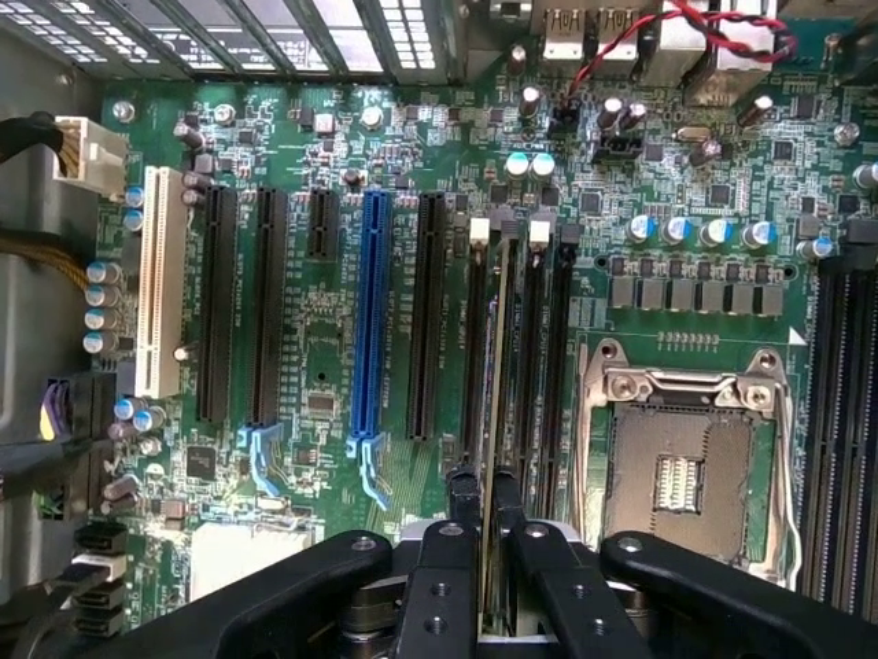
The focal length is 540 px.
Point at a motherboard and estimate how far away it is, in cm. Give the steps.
Location: (379, 288)
Opposite edges: (87, 347), (817, 301)
Size in pixels = √((817 - 87)² + (347 - 301)²) = 731 px
Physical size ≈ 27.3 cm
Depth = focal length × physical size / size in pixels = 540 × 27.3 / 731 = 20.2 cm
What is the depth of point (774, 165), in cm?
19.3
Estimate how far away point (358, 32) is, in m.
0.17
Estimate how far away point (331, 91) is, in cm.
20.7
